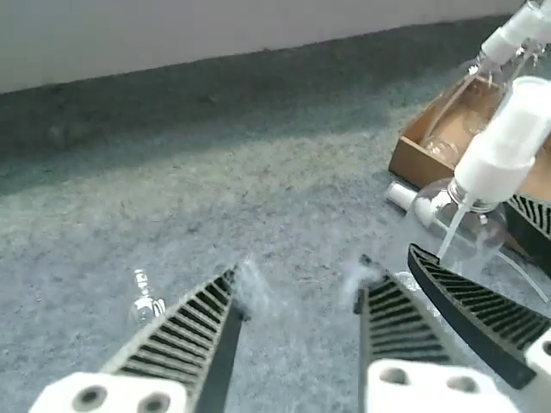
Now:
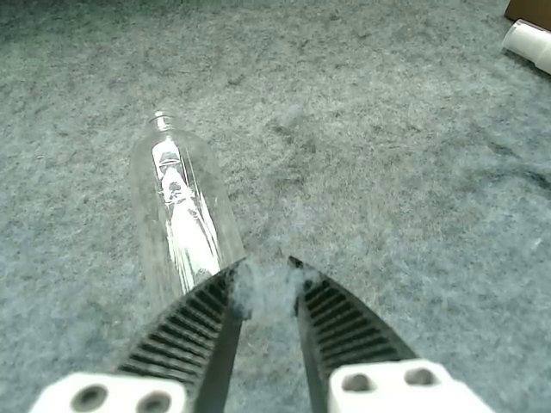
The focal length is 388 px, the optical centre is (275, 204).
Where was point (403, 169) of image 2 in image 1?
[315, 300]
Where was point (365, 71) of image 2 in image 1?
[289, 218]
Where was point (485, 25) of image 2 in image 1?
[374, 178]
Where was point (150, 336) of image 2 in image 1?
on the gripper
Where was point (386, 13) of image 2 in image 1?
[305, 167]
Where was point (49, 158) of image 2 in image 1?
[43, 300]
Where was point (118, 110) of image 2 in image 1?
[99, 255]
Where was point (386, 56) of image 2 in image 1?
[305, 205]
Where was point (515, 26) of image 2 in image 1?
[393, 185]
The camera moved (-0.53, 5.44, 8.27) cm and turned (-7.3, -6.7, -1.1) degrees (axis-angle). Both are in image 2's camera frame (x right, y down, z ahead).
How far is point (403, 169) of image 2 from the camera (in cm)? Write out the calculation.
Match in image 1: (315, 300)
Lens distortion: small
With the camera's turn undone = (315, 300) rotated by (7.3, 6.7, 1.1) degrees = (359, 251)
Disparity in y = 251 - 169 = 82 px
Pixels from centre = 251 - 204 = 47 px
Depth = (focal length × move down - pixels from centre × move ahead) / disparity = (388 × 5.44 - 47 × 8.27) / 82 = (2110.72 - 388.69) / 82 = 1722.03 / 82 = 21.0 cm
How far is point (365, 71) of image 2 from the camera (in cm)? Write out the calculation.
Match in image 1: (289, 218)
Lens distortion: small
With the camera's turn undone = (289, 218) rotated by (7.3, 6.7, 1.1) degrees = (335, 169)
Disparity in y = 169 - 71 = 98 px
Pixels from centre = 169 - 204 = -35 px
Depth = (focal length × move down - pixels from centre × move ahead) / disparity = (388 × 5.44 - (-35) × 8.27) / 98 = (2110.72 - (-289.45)) / 98 = 2400.17 / 98 = 24.5 cm
